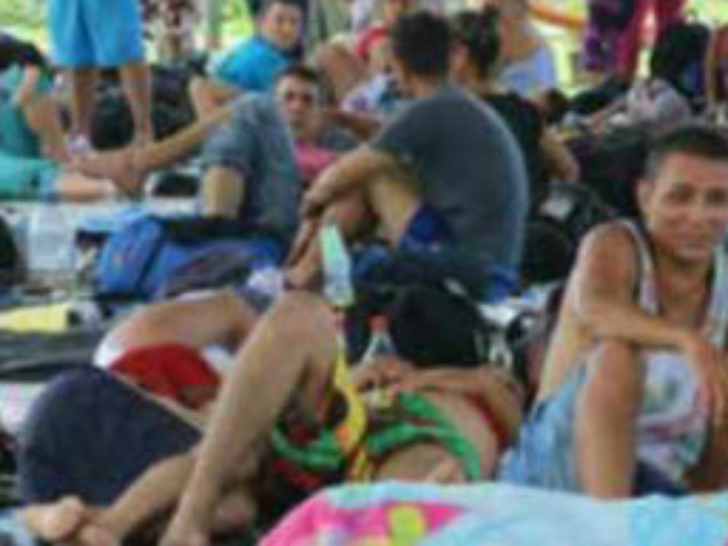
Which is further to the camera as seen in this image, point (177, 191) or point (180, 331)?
point (177, 191)

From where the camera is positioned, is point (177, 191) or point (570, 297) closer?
point (570, 297)

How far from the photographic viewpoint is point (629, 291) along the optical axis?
9.03 m

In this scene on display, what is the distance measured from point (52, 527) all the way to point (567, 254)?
4817 millimetres

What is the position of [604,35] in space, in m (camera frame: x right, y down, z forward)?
(1.23, -1.22, 21.55)

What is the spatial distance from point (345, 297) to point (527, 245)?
6.54 feet

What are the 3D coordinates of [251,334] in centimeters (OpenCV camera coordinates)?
(-25, 14, 943)

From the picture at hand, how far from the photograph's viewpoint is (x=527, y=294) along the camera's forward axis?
43.2 feet

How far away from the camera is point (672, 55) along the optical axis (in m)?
19.6

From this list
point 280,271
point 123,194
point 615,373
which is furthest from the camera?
point 123,194

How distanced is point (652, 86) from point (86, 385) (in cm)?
962

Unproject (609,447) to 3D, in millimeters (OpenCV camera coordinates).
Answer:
(522, 371, 8913)

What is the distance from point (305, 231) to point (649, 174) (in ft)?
12.9

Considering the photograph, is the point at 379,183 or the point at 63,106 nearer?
the point at 379,183

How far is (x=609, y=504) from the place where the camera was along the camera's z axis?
8.30 meters

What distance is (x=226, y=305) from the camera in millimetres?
10175

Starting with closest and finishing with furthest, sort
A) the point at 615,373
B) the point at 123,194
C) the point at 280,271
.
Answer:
the point at 615,373
the point at 280,271
the point at 123,194

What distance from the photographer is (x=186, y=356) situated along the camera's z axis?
9.97 metres

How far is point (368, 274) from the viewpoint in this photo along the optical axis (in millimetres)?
12555

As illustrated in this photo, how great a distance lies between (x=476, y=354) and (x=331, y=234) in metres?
2.13

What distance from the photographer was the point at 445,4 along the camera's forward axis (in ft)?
69.3

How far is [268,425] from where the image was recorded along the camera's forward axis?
9.30 m

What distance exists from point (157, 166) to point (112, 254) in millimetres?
2266
